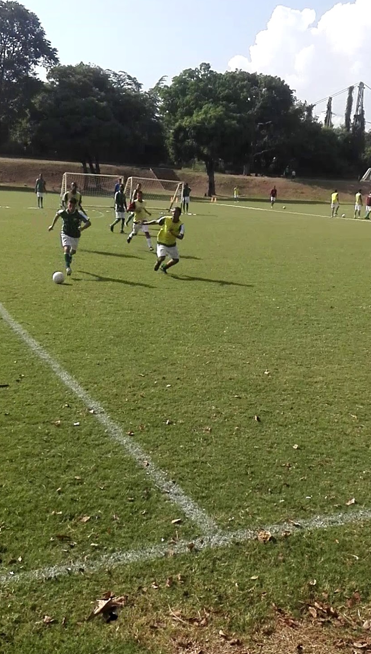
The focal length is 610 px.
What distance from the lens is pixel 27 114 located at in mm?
66265

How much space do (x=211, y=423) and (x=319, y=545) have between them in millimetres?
2285

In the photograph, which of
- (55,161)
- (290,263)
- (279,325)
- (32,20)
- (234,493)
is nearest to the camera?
(234,493)

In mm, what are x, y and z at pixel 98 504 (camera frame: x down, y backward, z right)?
(1468, -5018, -720)

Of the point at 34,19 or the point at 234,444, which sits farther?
the point at 34,19

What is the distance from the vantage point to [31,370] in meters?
8.09

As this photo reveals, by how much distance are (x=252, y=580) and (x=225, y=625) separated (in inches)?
19.1

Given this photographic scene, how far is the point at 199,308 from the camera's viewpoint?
12132mm

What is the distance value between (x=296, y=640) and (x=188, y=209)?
137ft

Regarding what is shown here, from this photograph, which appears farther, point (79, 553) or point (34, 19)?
point (34, 19)

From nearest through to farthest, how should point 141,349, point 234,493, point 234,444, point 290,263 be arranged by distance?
point 234,493 < point 234,444 < point 141,349 < point 290,263

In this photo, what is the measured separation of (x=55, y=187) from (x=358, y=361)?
200 feet

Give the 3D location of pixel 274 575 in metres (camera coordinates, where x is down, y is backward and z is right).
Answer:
(1.76, -4.27, 0.63)

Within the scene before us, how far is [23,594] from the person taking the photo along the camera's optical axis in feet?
13.0

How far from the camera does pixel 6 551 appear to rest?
4.38 meters

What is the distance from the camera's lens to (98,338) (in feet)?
31.8

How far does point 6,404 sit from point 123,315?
4563mm

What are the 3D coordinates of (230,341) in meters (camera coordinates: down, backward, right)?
(0.23, -9.97, 0.74)

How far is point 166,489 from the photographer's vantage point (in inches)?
209

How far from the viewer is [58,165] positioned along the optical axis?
7250 centimetres

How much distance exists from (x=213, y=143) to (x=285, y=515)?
59.5 m

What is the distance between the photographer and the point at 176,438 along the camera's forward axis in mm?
6301

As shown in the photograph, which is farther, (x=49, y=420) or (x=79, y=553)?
(x=49, y=420)
